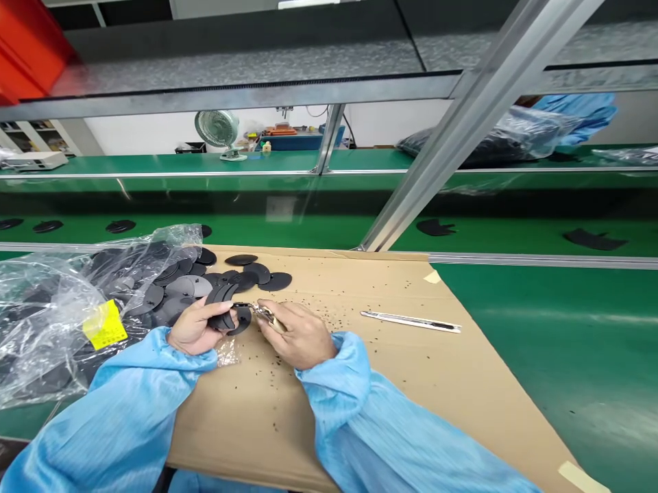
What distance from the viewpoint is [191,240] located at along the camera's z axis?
44.6 cm

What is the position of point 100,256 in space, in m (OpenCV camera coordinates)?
(-0.471, 0.030, 0.317)

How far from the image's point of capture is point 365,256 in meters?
0.549

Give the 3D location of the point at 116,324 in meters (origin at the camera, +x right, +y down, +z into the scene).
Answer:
(-0.306, 0.161, 0.232)

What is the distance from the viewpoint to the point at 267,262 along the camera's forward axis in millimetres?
479

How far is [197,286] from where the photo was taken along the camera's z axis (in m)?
0.347

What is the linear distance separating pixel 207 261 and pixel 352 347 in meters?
0.329

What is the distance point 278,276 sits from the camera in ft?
1.467

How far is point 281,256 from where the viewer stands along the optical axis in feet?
1.672

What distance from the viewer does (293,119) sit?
2.002 metres

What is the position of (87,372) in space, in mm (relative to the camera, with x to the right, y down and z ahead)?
(-313, 235, 193)

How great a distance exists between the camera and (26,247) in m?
0.226

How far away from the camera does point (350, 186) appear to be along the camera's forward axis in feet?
3.548
